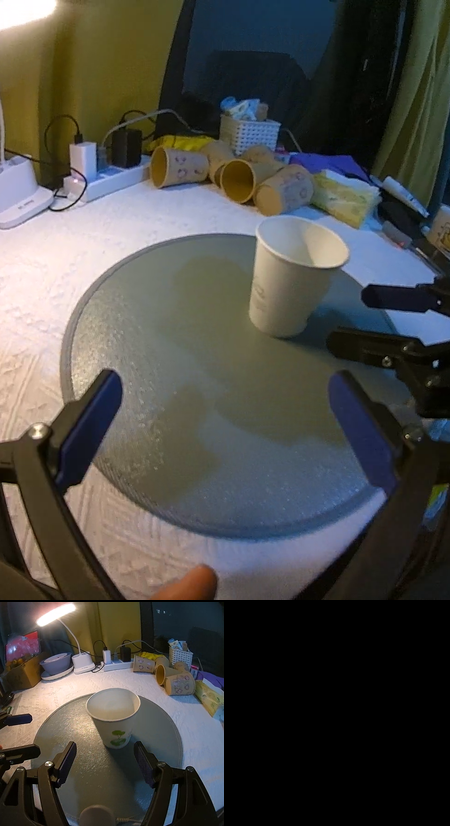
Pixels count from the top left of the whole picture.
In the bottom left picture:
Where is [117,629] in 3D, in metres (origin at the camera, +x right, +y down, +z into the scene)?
(0.031, -0.370, 0.358)

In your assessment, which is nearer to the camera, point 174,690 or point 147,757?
point 147,757

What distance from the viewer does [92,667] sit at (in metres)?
0.443

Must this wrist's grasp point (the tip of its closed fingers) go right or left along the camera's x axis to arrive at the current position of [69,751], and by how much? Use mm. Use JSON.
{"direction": "left", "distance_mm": 35}

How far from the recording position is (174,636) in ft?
1.304

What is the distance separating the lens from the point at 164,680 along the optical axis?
27.9cm

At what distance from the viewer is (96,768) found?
0.502 ft

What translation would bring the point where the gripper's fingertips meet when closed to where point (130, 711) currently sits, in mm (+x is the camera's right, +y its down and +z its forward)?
(36, -41, 31)

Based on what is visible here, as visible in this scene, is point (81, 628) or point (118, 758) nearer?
point (118, 758)

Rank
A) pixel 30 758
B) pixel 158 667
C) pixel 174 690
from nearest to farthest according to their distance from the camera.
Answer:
pixel 30 758
pixel 174 690
pixel 158 667

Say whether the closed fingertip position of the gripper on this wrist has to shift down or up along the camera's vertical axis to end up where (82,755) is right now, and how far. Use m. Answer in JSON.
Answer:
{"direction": "down", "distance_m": 0.035}

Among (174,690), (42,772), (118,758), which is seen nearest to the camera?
(42,772)

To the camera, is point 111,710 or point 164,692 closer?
point 111,710

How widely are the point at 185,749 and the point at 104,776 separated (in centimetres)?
15.6

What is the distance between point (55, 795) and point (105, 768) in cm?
11.4

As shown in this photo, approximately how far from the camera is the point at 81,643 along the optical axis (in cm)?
40.3

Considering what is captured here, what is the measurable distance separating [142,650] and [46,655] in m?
0.515

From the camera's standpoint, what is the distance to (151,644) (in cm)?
42.6

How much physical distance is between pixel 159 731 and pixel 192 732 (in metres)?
0.086

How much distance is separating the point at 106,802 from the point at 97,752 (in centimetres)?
8.9

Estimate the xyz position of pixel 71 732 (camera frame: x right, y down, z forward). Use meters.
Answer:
(-0.085, 0.039, 0.209)

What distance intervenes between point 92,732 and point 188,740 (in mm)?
201

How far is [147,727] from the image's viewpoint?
20.4cm

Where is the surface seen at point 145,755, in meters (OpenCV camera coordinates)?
(0.032, 0.039, 0.090)

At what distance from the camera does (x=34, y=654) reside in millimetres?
375

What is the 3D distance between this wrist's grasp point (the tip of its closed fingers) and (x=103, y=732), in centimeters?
1.8

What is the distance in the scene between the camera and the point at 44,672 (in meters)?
0.439
